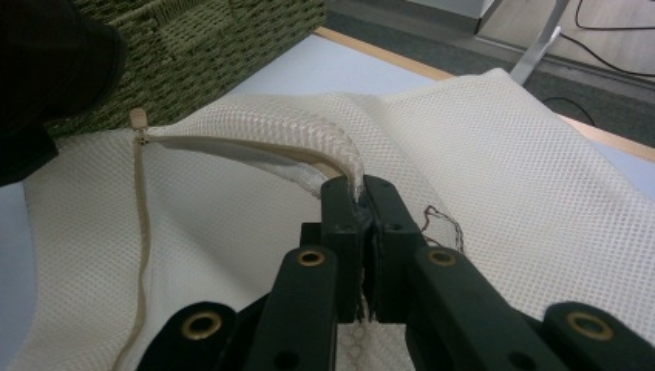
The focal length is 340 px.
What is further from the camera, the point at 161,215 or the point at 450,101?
the point at 450,101

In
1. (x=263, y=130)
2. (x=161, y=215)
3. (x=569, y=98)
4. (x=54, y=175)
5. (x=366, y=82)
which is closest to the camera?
(x=263, y=130)

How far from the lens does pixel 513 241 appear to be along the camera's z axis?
25.8cm

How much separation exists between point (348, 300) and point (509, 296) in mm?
208

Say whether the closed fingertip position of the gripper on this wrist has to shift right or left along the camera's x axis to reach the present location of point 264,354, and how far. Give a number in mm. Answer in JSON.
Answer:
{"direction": "left", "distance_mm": 18}

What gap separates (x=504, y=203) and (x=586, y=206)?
6.2 cm

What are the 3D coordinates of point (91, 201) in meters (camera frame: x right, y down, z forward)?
(-0.158, 0.011, 0.224)

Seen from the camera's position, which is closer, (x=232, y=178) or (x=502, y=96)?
(x=232, y=178)

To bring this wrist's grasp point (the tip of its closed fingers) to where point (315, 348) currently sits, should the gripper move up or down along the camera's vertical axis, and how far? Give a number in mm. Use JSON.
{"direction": "down", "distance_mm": 18}

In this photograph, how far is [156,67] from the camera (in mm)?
316

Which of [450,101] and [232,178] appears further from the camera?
[450,101]

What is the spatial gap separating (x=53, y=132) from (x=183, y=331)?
309 mm

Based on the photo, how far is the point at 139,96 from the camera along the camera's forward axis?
316 mm

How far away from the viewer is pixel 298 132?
136mm

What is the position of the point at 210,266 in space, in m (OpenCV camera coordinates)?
(-0.089, 0.063, 0.258)

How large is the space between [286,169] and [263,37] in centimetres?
29.7

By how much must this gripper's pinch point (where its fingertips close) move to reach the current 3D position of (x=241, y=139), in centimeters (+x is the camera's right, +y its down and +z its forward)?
(-4.8, -2.7, 4.1)

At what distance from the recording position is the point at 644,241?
0.814ft

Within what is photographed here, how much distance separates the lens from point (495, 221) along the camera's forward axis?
269 mm

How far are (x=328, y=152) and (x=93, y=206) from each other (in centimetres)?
18.5

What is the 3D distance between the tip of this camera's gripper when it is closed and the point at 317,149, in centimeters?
3.3

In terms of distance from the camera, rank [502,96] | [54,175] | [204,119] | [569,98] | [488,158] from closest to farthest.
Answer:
[204,119] → [54,175] → [488,158] → [502,96] → [569,98]

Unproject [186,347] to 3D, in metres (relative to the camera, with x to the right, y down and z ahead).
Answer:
(-0.022, 0.025, 0.052)

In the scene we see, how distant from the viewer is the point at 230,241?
0.863ft

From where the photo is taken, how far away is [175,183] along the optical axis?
0.253 metres

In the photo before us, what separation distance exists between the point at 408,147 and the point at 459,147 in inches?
1.85

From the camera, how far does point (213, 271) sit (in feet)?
0.841
